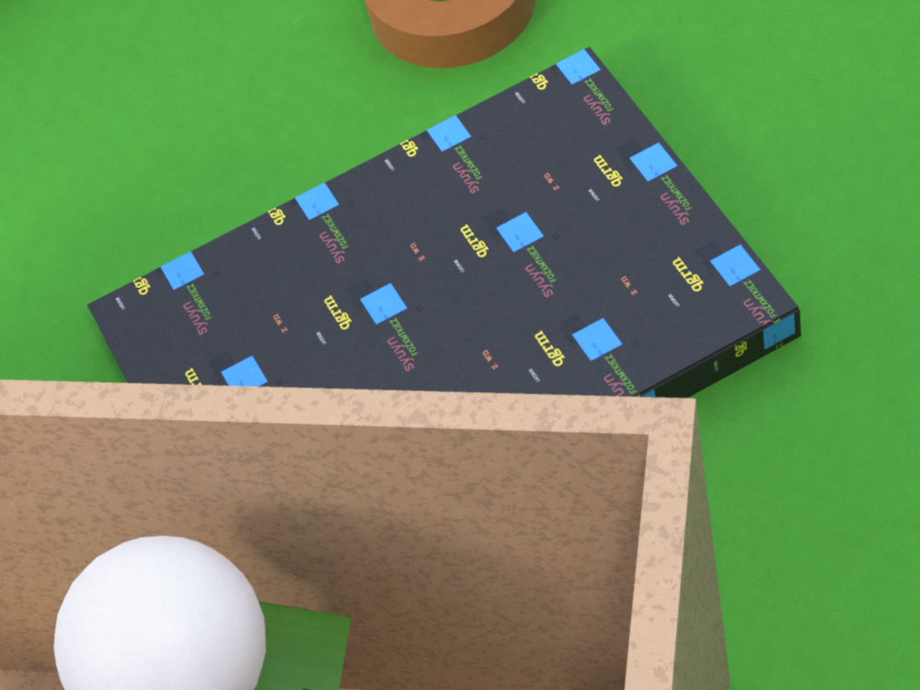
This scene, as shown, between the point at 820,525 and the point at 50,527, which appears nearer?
the point at 50,527

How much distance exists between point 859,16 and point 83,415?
391mm

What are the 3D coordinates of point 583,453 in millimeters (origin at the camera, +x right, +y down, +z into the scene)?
(32, 28, 570)

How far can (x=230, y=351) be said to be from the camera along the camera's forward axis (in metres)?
0.782

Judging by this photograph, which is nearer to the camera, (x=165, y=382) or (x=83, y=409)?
(x=83, y=409)

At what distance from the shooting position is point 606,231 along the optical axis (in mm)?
786

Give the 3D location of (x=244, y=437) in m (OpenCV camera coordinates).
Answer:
(-0.058, 0.025, 0.586)

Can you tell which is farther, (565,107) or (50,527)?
(565,107)

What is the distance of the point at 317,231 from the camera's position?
2.645 feet

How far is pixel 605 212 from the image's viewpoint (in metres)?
0.790

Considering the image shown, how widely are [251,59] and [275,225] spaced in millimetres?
102

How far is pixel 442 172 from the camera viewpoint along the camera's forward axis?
0.812m

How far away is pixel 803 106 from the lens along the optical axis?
82.6cm

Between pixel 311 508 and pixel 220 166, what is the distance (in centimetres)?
27.0

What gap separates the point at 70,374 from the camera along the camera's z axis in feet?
2.653

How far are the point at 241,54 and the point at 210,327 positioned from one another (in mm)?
146

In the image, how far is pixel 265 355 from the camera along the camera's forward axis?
779 millimetres
